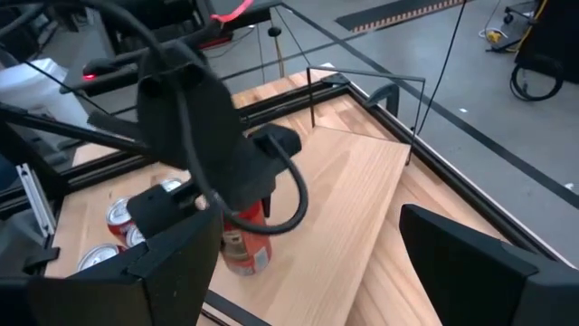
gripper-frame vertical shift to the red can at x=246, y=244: down: 14.8 cm
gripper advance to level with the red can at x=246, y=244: 18.9 cm
